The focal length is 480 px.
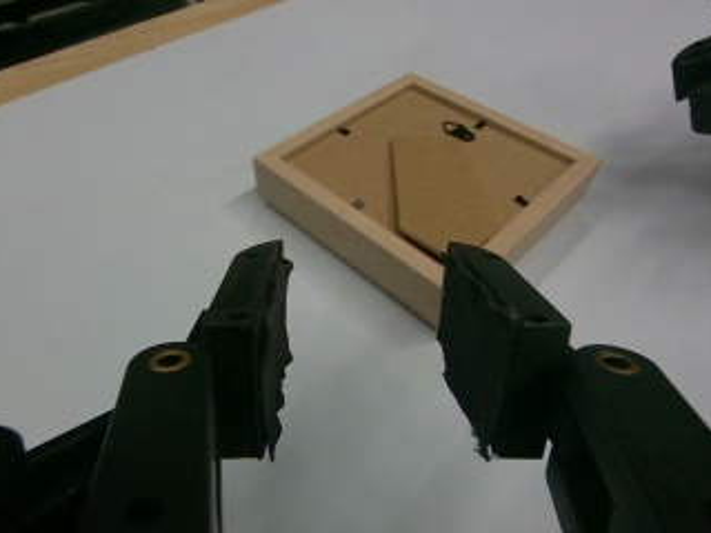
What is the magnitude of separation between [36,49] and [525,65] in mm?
1915

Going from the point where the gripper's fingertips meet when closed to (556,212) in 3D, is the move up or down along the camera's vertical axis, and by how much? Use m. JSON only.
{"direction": "up", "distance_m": 0.027}

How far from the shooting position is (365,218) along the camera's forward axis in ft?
0.68

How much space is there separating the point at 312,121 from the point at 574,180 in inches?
6.30

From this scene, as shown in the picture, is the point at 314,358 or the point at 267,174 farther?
the point at 267,174

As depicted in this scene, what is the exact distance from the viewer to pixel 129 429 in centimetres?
5.6

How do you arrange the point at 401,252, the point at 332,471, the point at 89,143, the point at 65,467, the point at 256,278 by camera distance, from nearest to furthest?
the point at 65,467
the point at 256,278
the point at 332,471
the point at 401,252
the point at 89,143

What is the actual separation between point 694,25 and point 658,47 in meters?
0.06

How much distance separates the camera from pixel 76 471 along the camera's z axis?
6.3 cm

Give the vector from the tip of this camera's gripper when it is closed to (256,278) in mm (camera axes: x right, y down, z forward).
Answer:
(-20, 0, -23)

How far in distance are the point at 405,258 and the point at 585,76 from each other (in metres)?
0.26

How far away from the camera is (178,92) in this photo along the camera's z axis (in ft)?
1.07

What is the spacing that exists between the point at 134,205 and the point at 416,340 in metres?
0.17

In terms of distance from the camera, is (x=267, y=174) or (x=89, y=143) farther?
(x=89, y=143)

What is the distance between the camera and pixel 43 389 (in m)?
0.18

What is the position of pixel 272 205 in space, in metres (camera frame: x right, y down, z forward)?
(-0.045, -0.033, 0.256)

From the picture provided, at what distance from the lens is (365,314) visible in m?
0.21

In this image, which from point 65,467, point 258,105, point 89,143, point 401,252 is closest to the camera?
point 65,467

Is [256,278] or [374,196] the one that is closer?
[256,278]

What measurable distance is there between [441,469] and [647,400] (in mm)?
119

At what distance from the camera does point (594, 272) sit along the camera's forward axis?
0.24 meters

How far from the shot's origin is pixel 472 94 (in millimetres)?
336

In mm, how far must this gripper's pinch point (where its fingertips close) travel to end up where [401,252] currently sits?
86

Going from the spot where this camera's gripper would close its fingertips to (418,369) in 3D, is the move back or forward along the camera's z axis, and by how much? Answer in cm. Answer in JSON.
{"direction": "forward", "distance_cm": 8.5}

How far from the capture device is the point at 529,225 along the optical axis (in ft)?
0.69

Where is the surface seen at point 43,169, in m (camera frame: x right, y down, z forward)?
(-0.182, -0.056, 0.268)

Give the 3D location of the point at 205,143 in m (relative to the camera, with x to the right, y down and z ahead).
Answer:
(-0.092, -0.076, 0.290)
